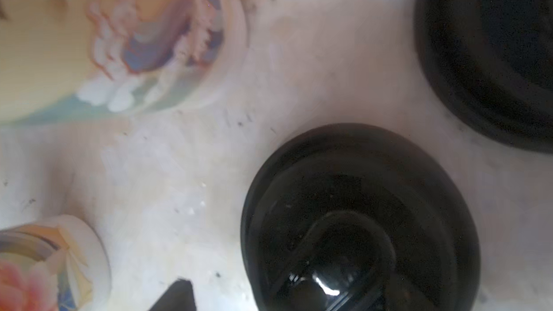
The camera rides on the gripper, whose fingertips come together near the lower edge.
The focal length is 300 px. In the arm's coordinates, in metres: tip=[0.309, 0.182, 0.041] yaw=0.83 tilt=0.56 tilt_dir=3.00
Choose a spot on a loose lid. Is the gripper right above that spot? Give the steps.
Loose lid: at (318, 223)
Going straight down, the gripper lands at: (298, 288)
Error right in the picture ~ 0.008 m
Error up in the picture ~ 0.022 m
Picture right, in the arm's axes = (cos(yaw), sin(yaw)) = (cos(0.83), sin(0.83)) = (0.675, 0.738)
Picture up, in the arm's axes = (-sin(yaw), cos(yaw)) = (-0.738, 0.675)
Move = error right * picture right + error up * picture up = 0.008 * (0.675, 0.738) + 0.022 * (-0.738, 0.675) = (-0.011, 0.021) m
Target = tip + move = (0.309, 0.182) + (-0.011, 0.021) = (0.298, 0.203) m
Distance to move = sqrt((-0.011)**2 + 0.021**2) = 0.024 m
Lined up (within 0.02 m)? 0.024 >= 0.02, so no
